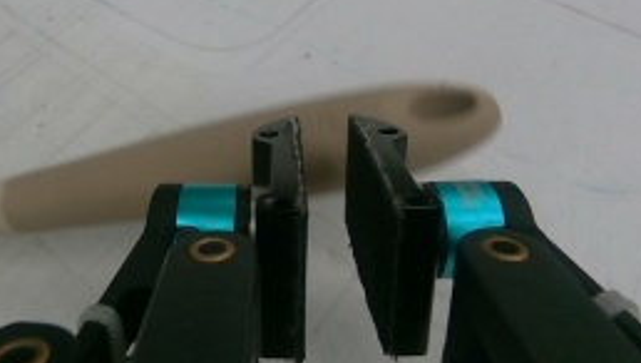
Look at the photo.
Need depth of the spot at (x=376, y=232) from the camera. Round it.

9 centimetres

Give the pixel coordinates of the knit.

no knit in view

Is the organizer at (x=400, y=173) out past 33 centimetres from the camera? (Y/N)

no organizer visible

